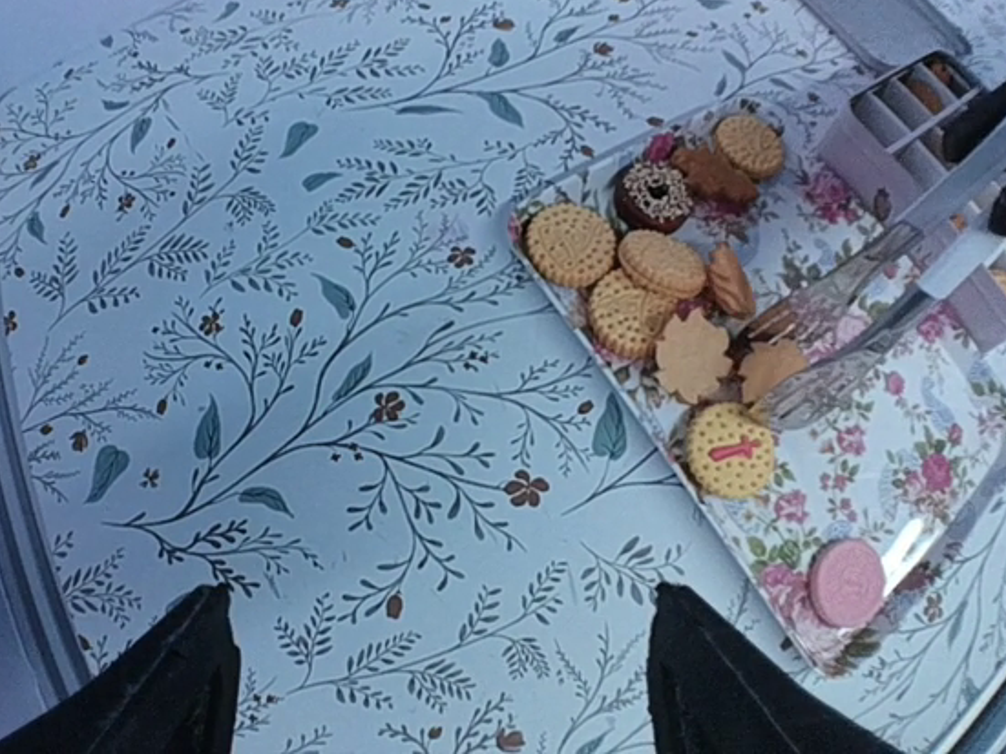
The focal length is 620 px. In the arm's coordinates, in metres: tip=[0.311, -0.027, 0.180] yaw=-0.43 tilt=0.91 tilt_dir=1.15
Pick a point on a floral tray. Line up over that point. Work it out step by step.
Floral tray: pixel (886, 471)
Spot straight below the gripper: (449, 607)
Gap right in the picture ≈ 0.232 m
Gap up in the picture ≈ 0.045 m
Picture right, in the arm's axes = (cos(yaw), sin(yaw)) = (cos(-0.43), sin(-0.43)) = (0.909, -0.417)
Picture up, in the arm's axes = (-sin(yaw), cos(yaw)) = (0.417, 0.909)
Move = gap right × picture right + gap up × picture up = 0.232 × (0.909, -0.417) + 0.045 × (0.417, 0.909) = (0.230, -0.056) m
Target = tip + move = (0.311, -0.027) + (0.230, -0.056) = (0.541, -0.083) m
Distance to move = √(0.230² + (-0.056)²) = 0.237 m
Lined up to begin with (within 0.02 m)? 0.237 ≥ 0.02, so no
